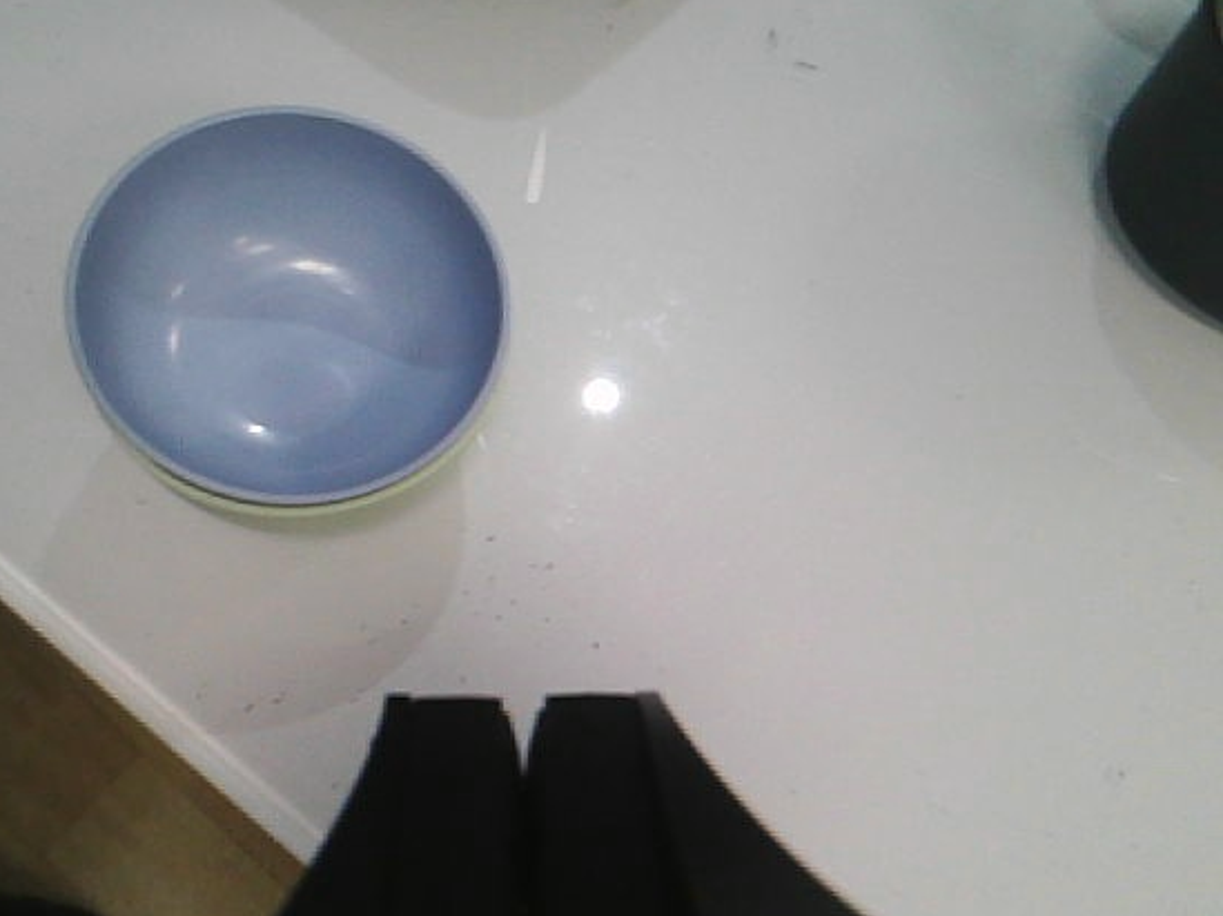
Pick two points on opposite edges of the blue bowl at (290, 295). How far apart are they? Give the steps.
Physical size ≈ 13.4 cm
Opposite edges: (67, 308), (504, 308)
Size in pixels = 504 - 67 = 437 px
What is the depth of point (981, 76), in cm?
52.1
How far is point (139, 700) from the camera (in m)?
0.358
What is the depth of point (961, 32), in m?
0.535
